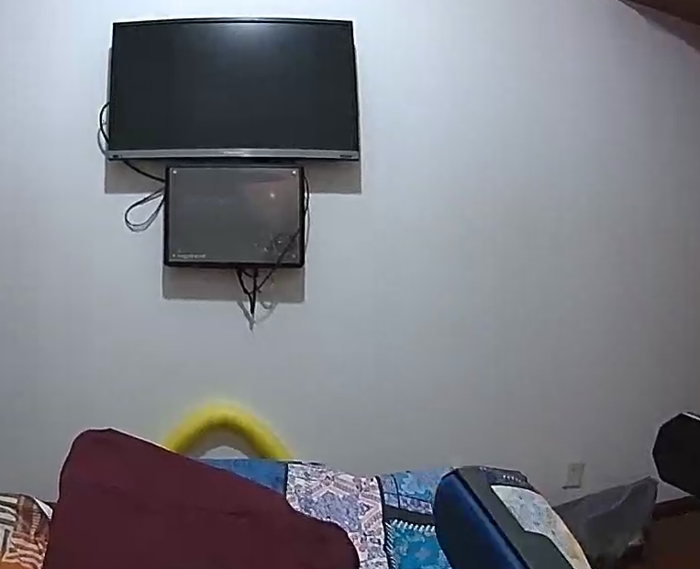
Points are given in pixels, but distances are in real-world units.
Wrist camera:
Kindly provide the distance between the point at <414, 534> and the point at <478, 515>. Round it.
About 0.8 m, straight-line.
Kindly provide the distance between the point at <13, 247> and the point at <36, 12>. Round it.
About 0.8 m, straight-line.
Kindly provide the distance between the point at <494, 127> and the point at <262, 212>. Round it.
About 0.8 m, straight-line.
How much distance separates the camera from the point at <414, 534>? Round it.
Around 0.9 m.
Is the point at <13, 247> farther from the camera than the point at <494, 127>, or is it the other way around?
The point at <494, 127>, by depth.
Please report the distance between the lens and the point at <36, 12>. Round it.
Estimated at 1.5 m.
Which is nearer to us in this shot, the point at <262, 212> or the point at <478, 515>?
The point at <478, 515> is nearer the lens.
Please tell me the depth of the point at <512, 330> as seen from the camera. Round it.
The point at <512, 330> sits about 1.8 m away.
